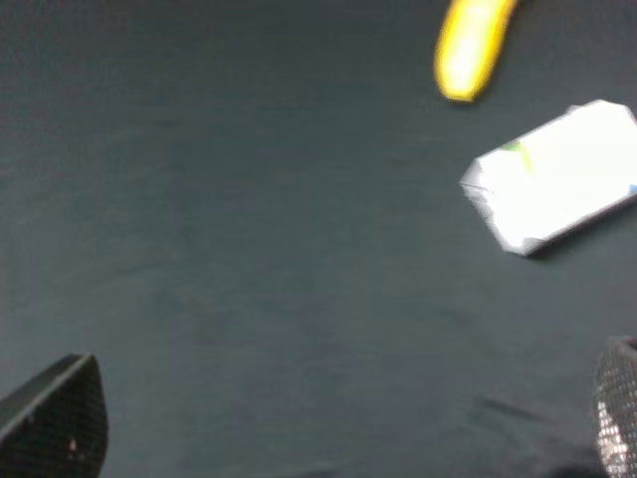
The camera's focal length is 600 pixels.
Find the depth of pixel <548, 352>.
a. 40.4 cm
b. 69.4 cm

a. 40.4 cm

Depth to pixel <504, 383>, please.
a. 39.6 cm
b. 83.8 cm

a. 39.6 cm

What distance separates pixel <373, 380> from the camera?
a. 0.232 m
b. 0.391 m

b. 0.391 m

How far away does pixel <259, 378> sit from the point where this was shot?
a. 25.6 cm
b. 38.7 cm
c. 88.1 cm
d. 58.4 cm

b. 38.7 cm

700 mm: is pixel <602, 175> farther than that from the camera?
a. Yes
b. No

b. No

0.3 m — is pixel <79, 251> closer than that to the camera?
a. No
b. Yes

a. No

